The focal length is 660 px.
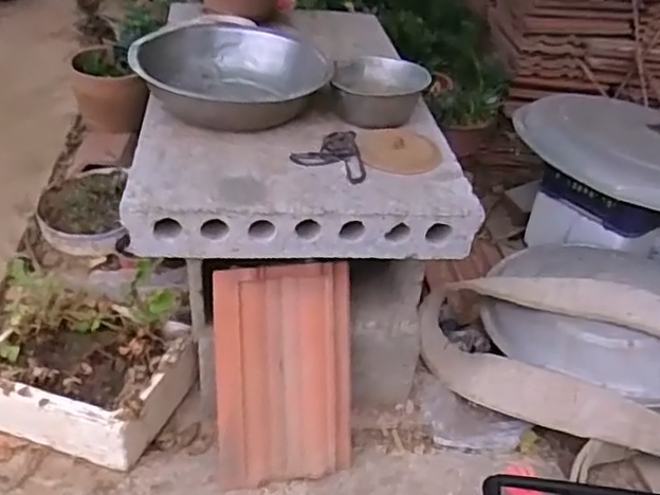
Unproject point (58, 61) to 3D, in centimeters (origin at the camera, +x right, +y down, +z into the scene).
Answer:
(-88.9, -60.9, 214.7)

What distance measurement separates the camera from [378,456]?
3.664 ft

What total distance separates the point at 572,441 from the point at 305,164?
0.70 m

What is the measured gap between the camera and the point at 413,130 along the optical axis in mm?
1098

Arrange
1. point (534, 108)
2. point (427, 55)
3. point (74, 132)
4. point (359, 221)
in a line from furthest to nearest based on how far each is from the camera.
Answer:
1. point (427, 55)
2. point (74, 132)
3. point (534, 108)
4. point (359, 221)

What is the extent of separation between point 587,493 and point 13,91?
6.295 ft

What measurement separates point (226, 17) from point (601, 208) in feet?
3.09

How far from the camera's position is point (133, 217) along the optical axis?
0.85 m

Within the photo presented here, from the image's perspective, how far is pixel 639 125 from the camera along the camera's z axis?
1.57 metres

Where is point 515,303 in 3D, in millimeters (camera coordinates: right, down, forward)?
(350, 105, 1236)

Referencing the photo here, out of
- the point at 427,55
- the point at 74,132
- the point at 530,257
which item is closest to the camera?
the point at 530,257

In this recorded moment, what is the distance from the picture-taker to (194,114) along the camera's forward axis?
1.06 metres

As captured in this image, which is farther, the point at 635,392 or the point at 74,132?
the point at 74,132

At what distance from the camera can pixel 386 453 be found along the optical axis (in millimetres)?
1121

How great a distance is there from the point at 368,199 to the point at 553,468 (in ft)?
1.96

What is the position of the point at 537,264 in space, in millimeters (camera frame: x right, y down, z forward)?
(432, 36, 1360)

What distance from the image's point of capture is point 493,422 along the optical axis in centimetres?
121.2

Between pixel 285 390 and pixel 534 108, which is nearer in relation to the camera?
pixel 285 390

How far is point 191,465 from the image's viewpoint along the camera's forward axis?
1.05m

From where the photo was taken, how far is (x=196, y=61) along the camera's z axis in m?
1.14

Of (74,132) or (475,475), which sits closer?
(475,475)

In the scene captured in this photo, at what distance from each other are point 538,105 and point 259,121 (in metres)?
0.84

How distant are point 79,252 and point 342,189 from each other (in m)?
0.77
